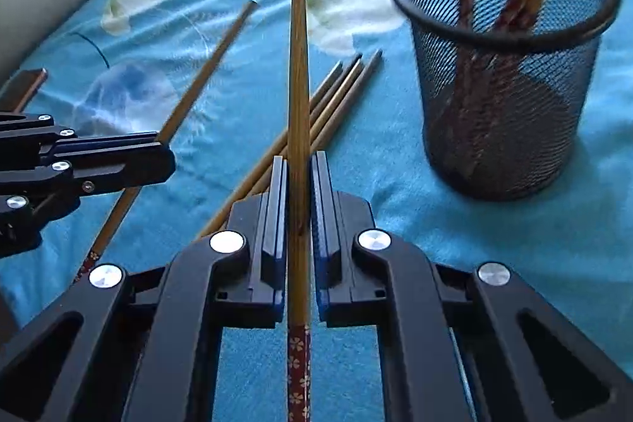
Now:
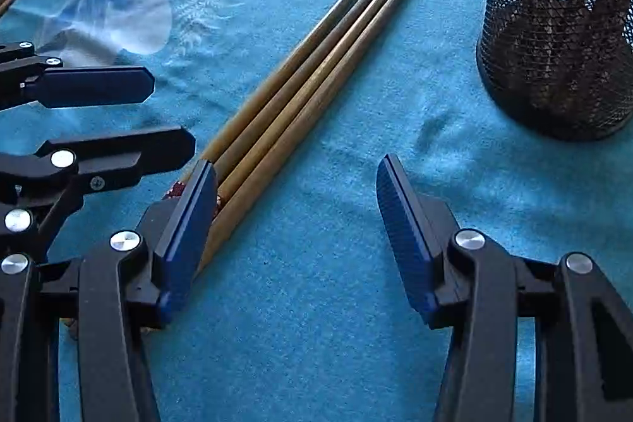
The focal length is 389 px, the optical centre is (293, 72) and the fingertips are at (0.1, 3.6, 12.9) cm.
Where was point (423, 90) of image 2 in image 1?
[376, 166]
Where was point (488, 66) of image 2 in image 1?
[429, 144]
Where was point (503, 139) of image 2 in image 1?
[438, 205]
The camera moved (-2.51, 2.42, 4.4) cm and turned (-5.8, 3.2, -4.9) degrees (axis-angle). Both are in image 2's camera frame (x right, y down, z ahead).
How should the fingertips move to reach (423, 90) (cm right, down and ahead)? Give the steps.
Match in image 1: (376, 166)
Lens distortion: small
Without the rotation = (376, 166) rotated by (5.8, -3.2, 4.9) degrees = (346, 130)
Shift in x = 346 − 423 = -77 px
Pixels from centre = 346 − 293 = 53 px
Depth = (focal length × move right − pixels from centre × move ahead) / shift = (389 × (-2.51) − 53 × 4.4) / (-77) = (-976.39 − 233.2) / (-77) = -1209.59 / (-77) = 15.7 cm
Right of the camera ≈ 5.5 cm
Down from the camera ≈ 0.8 cm
From the fingertips = (right, down, depth) − fingertips = (5.5, 0.8, 15.7) − (0.1, 3.6, 12.9) = (5.4, -2.8, 2.8) cm
Is that point where the fingertips would close? no
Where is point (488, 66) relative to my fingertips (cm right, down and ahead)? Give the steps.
Match in image 1: (429, 144)
Lens distortion: too large to triangulate
Depth ≈ 14.6 cm
Right of the camera ≈ 8.0 cm
Down from the camera ≈ -0.2 cm
From the fingertips = (right, down, depth) − fingertips = (8.0, -0.2, 14.6) − (0.1, 3.6, 12.9) = (7.9, -3.8, 1.7) cm
Is that point where the fingertips would close? no
